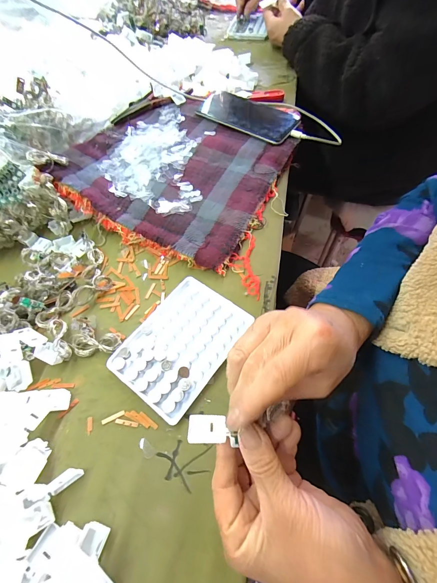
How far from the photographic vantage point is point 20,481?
0.767 ft

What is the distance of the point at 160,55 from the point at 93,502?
2.474ft

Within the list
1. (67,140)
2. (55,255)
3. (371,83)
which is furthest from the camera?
(371,83)

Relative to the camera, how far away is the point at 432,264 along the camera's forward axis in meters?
0.227

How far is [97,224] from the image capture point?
0.378 meters

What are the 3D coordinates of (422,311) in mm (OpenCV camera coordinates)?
(157, 15, 225)

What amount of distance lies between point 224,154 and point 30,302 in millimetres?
324

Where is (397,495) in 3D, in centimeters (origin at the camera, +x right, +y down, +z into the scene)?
(14.6, 16.6, 23.9)

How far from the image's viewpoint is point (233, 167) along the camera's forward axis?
0.421m

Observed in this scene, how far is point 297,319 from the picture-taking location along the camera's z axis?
0.202m

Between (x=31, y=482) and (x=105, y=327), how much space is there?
14.4cm

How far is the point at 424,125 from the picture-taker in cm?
57.4

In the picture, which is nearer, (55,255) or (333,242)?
(55,255)

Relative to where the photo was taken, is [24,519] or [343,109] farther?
[343,109]

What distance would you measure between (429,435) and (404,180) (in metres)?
0.661

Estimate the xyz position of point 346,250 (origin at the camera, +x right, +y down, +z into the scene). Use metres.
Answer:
(0.557, -0.177, 1.270)

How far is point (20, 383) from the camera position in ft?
0.940

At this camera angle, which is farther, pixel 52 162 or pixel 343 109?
pixel 343 109

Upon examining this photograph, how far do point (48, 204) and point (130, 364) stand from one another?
25.9 cm

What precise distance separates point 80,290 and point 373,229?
331 millimetres

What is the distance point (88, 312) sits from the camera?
32.9 centimetres

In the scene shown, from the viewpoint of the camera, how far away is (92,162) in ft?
1.381

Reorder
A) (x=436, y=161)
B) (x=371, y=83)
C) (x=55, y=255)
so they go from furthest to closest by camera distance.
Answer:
(x=436, y=161) → (x=371, y=83) → (x=55, y=255)
